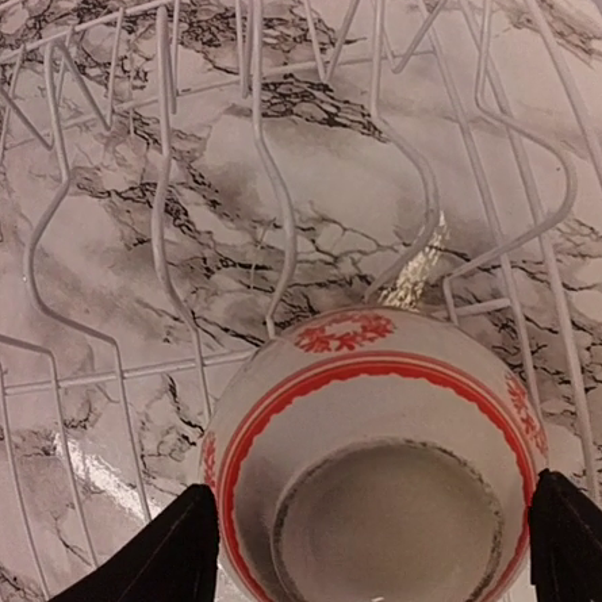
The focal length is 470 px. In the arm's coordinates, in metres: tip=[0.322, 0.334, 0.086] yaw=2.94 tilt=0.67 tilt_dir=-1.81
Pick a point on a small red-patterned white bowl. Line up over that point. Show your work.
Small red-patterned white bowl: pixel (374, 447)
Where the gripper would land: (370, 510)
Offset right in the image ≈ 0.001 m
Offset up in the image ≈ 0.015 m
Image right, in the arm's axes = (cos(yaw), sin(yaw)) = (cos(2.94), sin(2.94)) = (-0.980, 0.200)
Image up, in the arm's axes = (-sin(yaw), cos(yaw)) = (-0.200, -0.980)
Move = offset right × image right + offset up × image up = 0.001 × (-0.980, 0.200) + 0.015 × (-0.200, -0.980) = (-0.004, -0.014) m
Goal = tip + move = (0.322, 0.334) + (-0.004, -0.014) = (0.318, 0.320) m
Distance to move = √((-0.004)² + (-0.014)²) = 0.015 m
Already lined up (within 0.02 m)? 0.015 < 0.02, so yes
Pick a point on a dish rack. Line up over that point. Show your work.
Dish rack: pixel (476, 98)
Where the gripper would land: (370, 510)
Offset right in the image ≈ 0.054 m
Offset up in the image ≈ 0.152 m
Image right, in the arm's axes = (cos(yaw), sin(yaw)) = (cos(2.94), sin(2.94)) = (-0.980, 0.200)
Image up, in the arm's axes = (-sin(yaw), cos(yaw)) = (-0.200, -0.980)
Move = offset right × image right + offset up × image up = 0.054 × (-0.980, 0.200) + 0.152 × (-0.200, -0.980) = (-0.083, -0.138) m
Goal = tip + move = (0.322, 0.334) + (-0.083, -0.138) = (0.239, 0.196) m
Distance to move = √((-0.083)² + (-0.138)²) = 0.161 m
Already lined up (within 0.02 m)? 0.161 ≥ 0.02, so no
